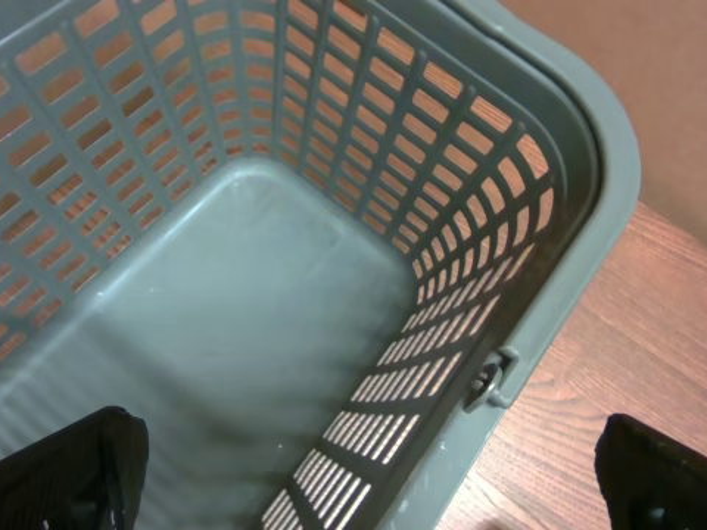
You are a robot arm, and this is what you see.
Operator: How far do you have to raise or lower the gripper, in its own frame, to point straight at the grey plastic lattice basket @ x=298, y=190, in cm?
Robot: down: 7.1 cm
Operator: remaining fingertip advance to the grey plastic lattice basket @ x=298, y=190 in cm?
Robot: 39.3 cm
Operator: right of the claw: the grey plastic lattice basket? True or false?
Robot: false
